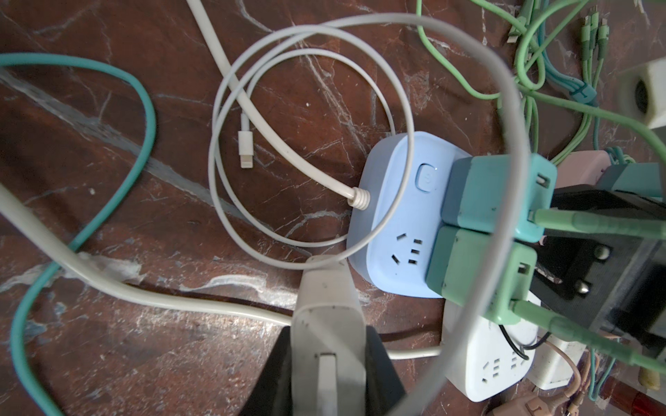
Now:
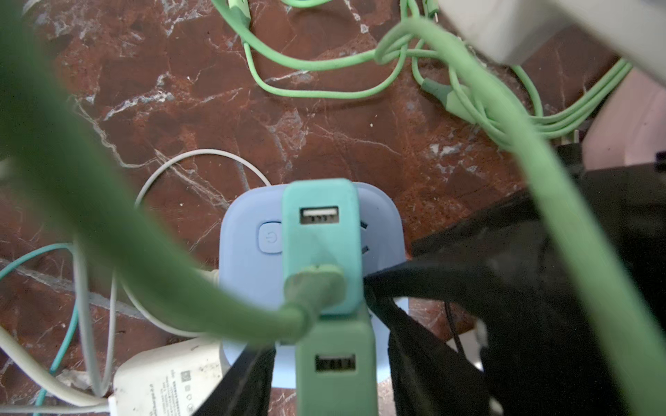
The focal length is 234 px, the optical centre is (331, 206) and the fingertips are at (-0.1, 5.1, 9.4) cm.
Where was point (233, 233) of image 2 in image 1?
[401, 162]
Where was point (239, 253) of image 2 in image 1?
[401, 181]
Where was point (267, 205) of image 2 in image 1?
[426, 151]
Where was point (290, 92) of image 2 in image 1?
[437, 54]
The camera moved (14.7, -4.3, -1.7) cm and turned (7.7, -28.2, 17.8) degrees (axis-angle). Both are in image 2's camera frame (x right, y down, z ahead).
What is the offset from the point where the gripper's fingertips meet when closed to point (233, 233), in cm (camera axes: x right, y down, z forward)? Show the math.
Match in image 1: (401, 162)
Lens distortion: small
With the camera's turn undone = (401, 162) rotated by (-7.7, 28.2, -17.8) degrees = (537, 139)
Disparity in x = 537 - 233 = 304 px
Pixels from centre = 537 - 331 = 206 px
Depth = (focal length × move right - pixels from centre × move ahead) / disparity = (234 × 14.7 - 206 × (-1.7)) / 304 = (3439.8 - (-350.2)) / 304 = 3790 / 304 = 12.5 cm
Right of the camera = (x - centre x) × depth / focal length = (233 - 331) × 12.5 / 234 = -5.2 cm
Down from the camera = (y - centre y) × depth / focal length = (233 - 206) × 12.5 / 234 = 1.4 cm
From the fingertips = (right, down, depth) - fingertips = (-5.2, 1.4, 12.5) - (-0.1, 5.1, 9.4) = (-5.1, -3.7, 3.1) cm
Between the fingers? no
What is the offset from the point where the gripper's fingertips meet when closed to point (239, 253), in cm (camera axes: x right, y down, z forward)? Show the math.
Match in image 1: (401, 181)
Lens distortion: small
With the camera's turn undone = (401, 181) rotated by (-7.7, 28.2, -17.8) degrees = (548, 161)
Disparity in x = 548 - 239 = 309 px
Pixels from centre = 548 - 331 = 217 px
Depth = (focal length × move right - pixels from centre × move ahead) / disparity = (234 × 14.7 - 217 × (-1.7)) / 309 = (3439.8 - (-368.9)) / 309 = 3808.7 / 309 = 12.3 cm
Right of the camera ≈ -4.8 cm
Down from the camera ≈ 2.3 cm
From the fingertips = (right, down, depth) - fingertips = (-4.8, 2.3, 12.3) - (-0.1, 5.1, 9.4) = (-4.7, -2.8, 2.9) cm
Between the fingers? no
